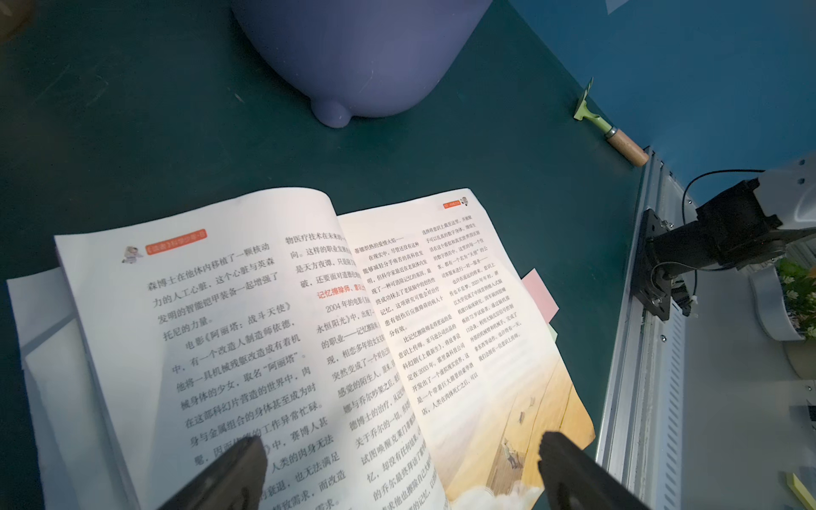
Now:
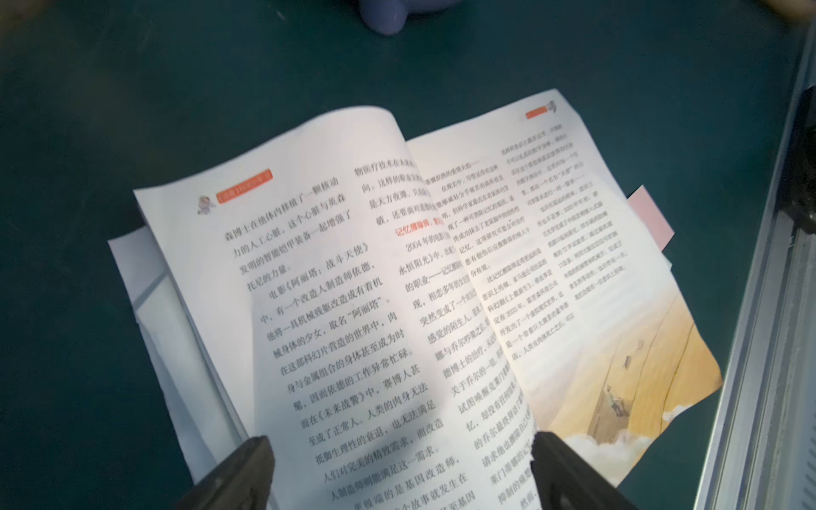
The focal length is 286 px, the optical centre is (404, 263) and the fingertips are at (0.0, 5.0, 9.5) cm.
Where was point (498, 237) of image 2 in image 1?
[415, 303]
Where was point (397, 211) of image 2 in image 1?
[321, 277]
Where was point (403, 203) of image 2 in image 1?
[328, 270]
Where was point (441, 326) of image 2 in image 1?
[352, 381]
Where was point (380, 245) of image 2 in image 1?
[302, 305]
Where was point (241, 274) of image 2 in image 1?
[158, 323]
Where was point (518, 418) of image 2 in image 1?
[417, 469]
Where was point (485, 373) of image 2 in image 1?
[389, 425]
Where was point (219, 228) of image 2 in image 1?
[143, 278]
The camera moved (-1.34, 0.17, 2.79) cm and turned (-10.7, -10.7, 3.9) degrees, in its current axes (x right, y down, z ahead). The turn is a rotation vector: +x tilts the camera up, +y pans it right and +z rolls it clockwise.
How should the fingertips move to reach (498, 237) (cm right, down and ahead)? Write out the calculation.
Match in image 1: (415, 303)
Lens distortion: small
With the camera's turn undone = (415, 303) rotated by (10.7, 10.7, -3.9) degrees = (470, 247)
Shift in x = 470 − 498 = -28 px
Pixels from centre = 470 − 404 = 66 px
Depth = (focal length × move right − pixels from centre × move ahead) ÷ shift = (286 × (-1.34) − 66 × 2.79) ÷ (-28) = (-383.24 − 184.14) ÷ (-28) = -567.38 ÷ (-28) = 20.3 cm
Right of the camera = (x − centre x) × depth ÷ focal length = (498 − 404) × 20.3 ÷ 286 = 6.7 cm
Down from the camera = (y − centre y) × depth ÷ focal length = (237 − 263) × 20.3 ÷ 286 = -1.8 cm
From the fingertips = (right, down, depth) − fingertips = (6.7, -1.8, 20.3) − (0.0, 5.0, 9.5) = (6.7, -6.8, 10.8) cm
Between the fingers? no
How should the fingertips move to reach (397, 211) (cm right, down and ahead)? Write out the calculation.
Match in image 1: (321, 277)
Lens distortion: small
With the camera's turn undone = (321, 277) rotated by (10.7, 10.7, -3.9) degrees = (376, 227)
Shift in x = 376 − 397 = -21 px
Pixels from centre = 376 − 404 = -28 px
Depth = (focal length × move right − pixels from centre × move ahead) ÷ shift = (286 × (-1.34) − (-28) × 2.79) ÷ (-21) = (-383.24 − (-78.12)) ÷ (-21) = -305.12 ÷ (-21) = 14.5 cm
Right of the camera ≈ -0.4 cm
Down from the camera ≈ -2.4 cm
From the fingertips = (right, down, depth) − fingertips = (-0.4, -2.4, 14.5) − (0.0, 5.0, 9.5) = (-0.4, -7.4, 5.0) cm
Between the fingers? no
